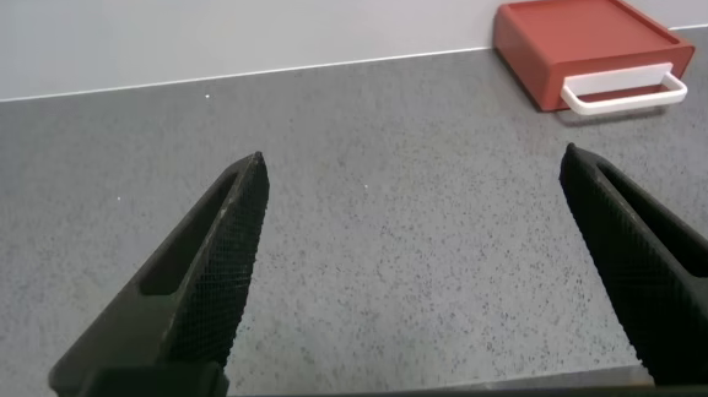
> Camera distance of the white handle at <653, 75>? (in inches)
20.9 inches
> The length of the white handle at <653, 75> is what? (in inches)
6.1 inches
